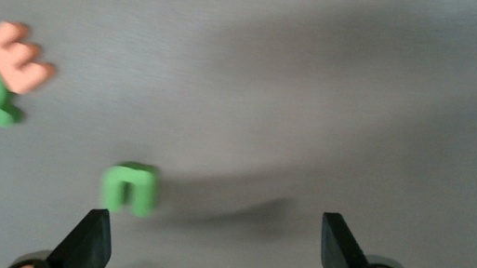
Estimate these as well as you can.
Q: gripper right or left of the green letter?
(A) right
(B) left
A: A
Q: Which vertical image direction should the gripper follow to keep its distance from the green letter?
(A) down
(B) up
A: A
